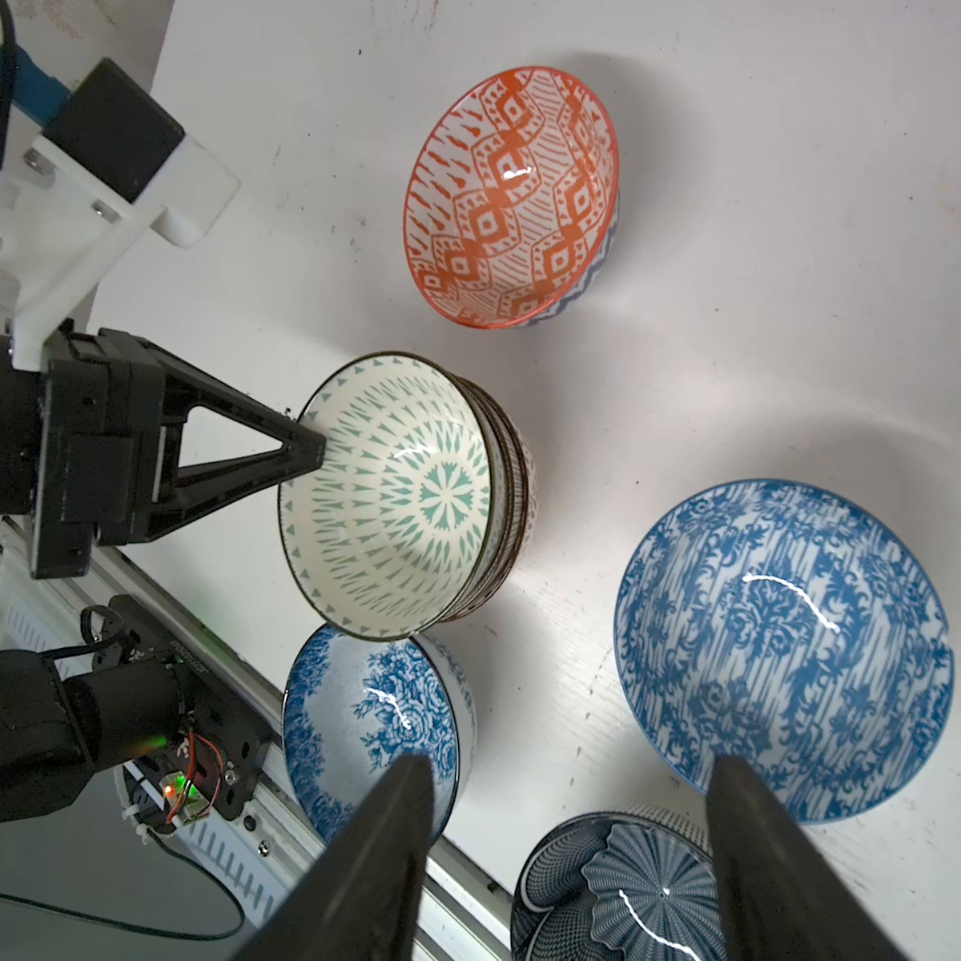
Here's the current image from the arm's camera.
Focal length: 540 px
Question: What's the camera's distance to the blue-white patterned bowl seen at (781,629)?
Answer: 9.5 inches

Question: How far does the blue-white damask bowl seen at (380,702) sit from the gripper fingertips?
Answer: 10.4 inches

Question: Would you say the blue-white patterned bowl seen at (781,629) is left or right of the gripper?
Answer: right

